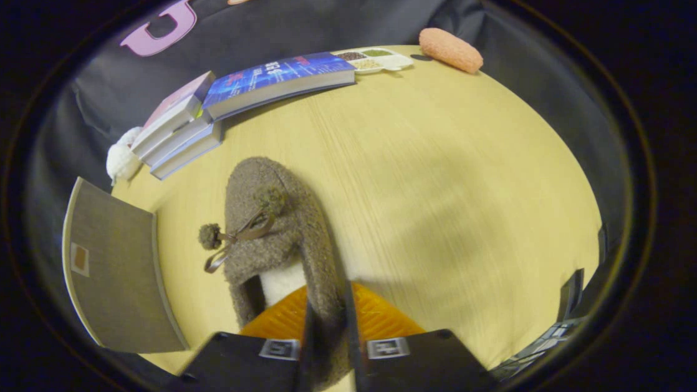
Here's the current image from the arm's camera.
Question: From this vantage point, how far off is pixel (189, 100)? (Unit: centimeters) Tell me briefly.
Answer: From the viewpoint of this photo, pixel (189, 100) is 23.1cm away.

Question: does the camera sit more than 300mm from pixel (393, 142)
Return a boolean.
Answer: False

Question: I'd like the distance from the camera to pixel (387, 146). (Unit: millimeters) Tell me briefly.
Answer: The distance between the lens and pixel (387, 146) is 240mm.

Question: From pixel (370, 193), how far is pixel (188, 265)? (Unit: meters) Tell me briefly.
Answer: As the crow flies, pixel (370, 193) to pixel (188, 265) is 0.254m.

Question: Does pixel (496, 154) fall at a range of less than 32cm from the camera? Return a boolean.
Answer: True

